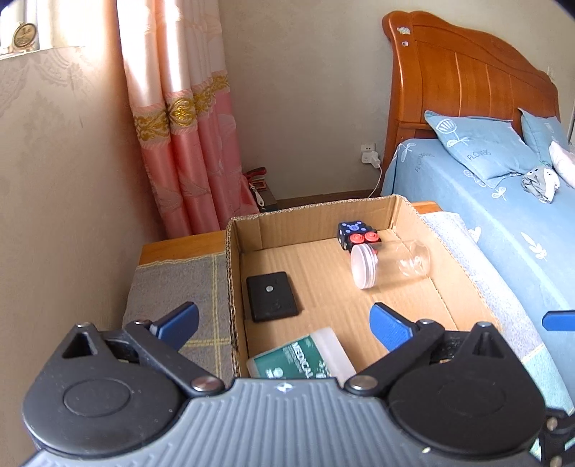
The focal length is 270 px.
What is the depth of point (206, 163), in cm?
56.1
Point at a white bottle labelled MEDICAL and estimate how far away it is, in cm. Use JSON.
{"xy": [305, 356], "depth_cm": 21.4}
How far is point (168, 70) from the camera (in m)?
0.348
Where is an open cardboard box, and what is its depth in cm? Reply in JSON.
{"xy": [234, 273], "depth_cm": 29.1}
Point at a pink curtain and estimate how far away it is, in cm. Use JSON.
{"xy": [194, 144], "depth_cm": 45.0}
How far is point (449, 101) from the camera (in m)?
0.950
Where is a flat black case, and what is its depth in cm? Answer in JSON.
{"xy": [272, 295], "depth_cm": 30.6}
